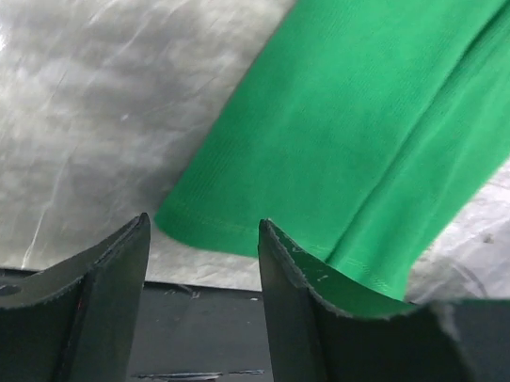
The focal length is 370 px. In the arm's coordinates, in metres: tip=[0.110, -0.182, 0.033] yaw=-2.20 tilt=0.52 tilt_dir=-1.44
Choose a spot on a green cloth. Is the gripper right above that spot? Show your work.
Green cloth: at (373, 115)
Where the gripper would land: (187, 198)
Error right in the image ≈ 0.091 m
Error up in the image ≈ 0.030 m
Image right, in the arm's axes = (cos(yaw), sin(yaw)) = (cos(-2.20), sin(-2.20)) = (-0.589, -0.808)
Image up, in the arm's axes = (-sin(yaw), cos(yaw)) = (0.808, -0.589)
Move = error right × image right + error up × image up = 0.091 × (-0.589, -0.808) + 0.030 × (0.808, -0.589) = (-0.029, -0.091) m
Goal = tip + move = (0.110, -0.182) + (-0.029, -0.091) = (0.081, -0.273) m
Distance to move = √((-0.029)² + (-0.091)²) = 0.096 m
Lined up (within 0.02 m)? 0.096 ≥ 0.02, so no
